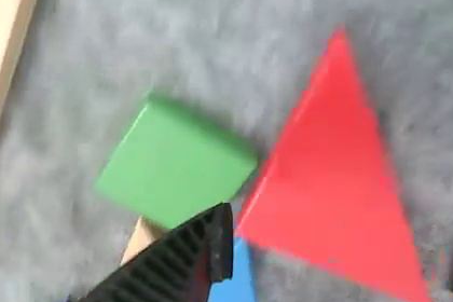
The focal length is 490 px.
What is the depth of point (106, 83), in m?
0.134
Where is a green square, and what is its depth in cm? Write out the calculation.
Position in the image: (176, 164)
Opposite edges: (123, 139), (229, 199)
Apparent span = sqrt((229 - 123)**2 + (199 - 139)**2) = 122 px
True span ~ 3.5 cm
Distance = focal length * true span / apparent span = 490 * 3.5 / 122 = 14.1 cm
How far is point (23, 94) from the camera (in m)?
0.136
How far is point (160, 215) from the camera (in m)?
0.147
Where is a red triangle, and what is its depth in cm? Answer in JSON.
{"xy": [325, 207], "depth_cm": 14.1}
